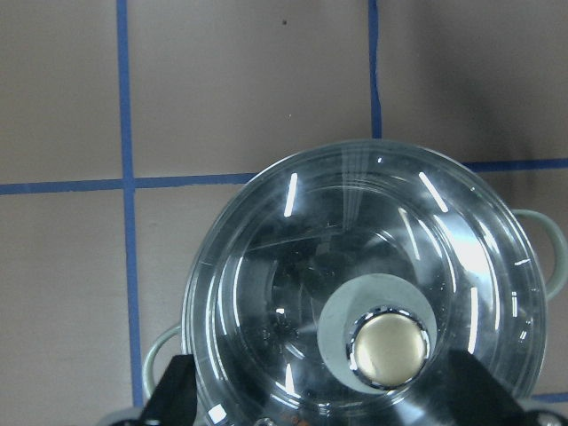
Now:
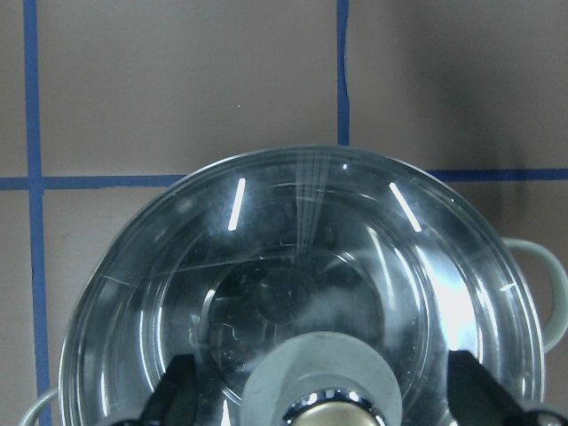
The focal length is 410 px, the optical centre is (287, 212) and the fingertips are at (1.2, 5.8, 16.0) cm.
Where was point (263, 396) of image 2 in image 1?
[334, 320]
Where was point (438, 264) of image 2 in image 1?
[458, 229]
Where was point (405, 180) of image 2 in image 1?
[431, 164]
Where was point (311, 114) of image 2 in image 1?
[350, 120]
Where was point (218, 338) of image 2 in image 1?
[279, 306]
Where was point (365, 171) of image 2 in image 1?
[398, 159]
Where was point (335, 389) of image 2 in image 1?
[388, 305]
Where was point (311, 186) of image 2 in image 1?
[354, 175]
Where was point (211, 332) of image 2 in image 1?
[274, 300]
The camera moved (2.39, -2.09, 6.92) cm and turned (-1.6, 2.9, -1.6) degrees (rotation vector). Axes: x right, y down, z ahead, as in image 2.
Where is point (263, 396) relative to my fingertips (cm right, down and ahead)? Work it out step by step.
Match in image 1: (334, 320)
Lens distortion: small
With the camera's turn undone = (334, 320) rotated by (1.6, -2.9, 1.6) degrees = (310, 308)
Disparity in y = 308 - 396 = -88 px
Pixels from centre = 308 - 212 = 96 px
Depth = (focal length * move down - pixels from centre * move ahead) / disparity = (410 * (-2.09) - 96 * 6.92) / (-88) = (-856.9 - 664.32) / (-88) = -1521.22 / (-88) = 17.3 cm
Right of the camera = (x - centre x) * depth / focal length = (263 - 287) * 17.3 / 410 = -1.0 cm
Down from the camera = (y - centre y) * depth / focal length = (396 - 212) * 17.3 / 410 = 7.8 cm
From the fingertips = (right, down, depth) - fingertips = (-1.0, 7.8, 17.3) - (1.2, 5.8, 16.0) = (-2.2, 2.0, 1.3) cm
Between the fingers? no
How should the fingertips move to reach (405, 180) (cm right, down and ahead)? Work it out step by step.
Match in image 1: (431, 164)
Lens distortion: small
With the camera's turn undone = (431, 164) rotated by (1.6, -2.9, 1.6) degrees = (410, 157)
Disparity in y = 157 - 180 = -23 px
Pixels from centre = 157 - 212 = -55 px
Depth = (focal length * move down - pixels from centre * move ahead) / disparity = (410 * (-2.09) - (-55) * 6.92) / (-23) = (-856.9 - (-380.6)) / (-23) = -476.3 / (-23) = 20.7 cm
Right of the camera = (x - centre x) * depth / focal length = (405 - 287) * 20.7 / 410 = 6.0 cm
Down from the camera = (y - centre y) * depth / focal length = (180 - 212) * 20.7 / 410 = -1.6 cm
From the fingertips = (right, down, depth) - fingertips = (6.0, -1.6, 20.7) - (1.2, 5.8, 16.0) = (4.8, -7.4, 4.7) cm
Between the fingers? no
